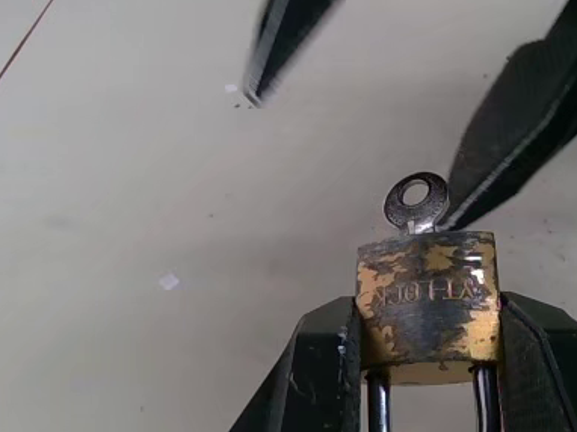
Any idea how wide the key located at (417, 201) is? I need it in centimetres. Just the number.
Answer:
1.1
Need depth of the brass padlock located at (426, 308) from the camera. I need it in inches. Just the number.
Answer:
3.7
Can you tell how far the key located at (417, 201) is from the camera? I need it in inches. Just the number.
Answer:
4.4
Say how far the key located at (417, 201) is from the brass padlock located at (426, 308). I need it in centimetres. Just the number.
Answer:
2.5
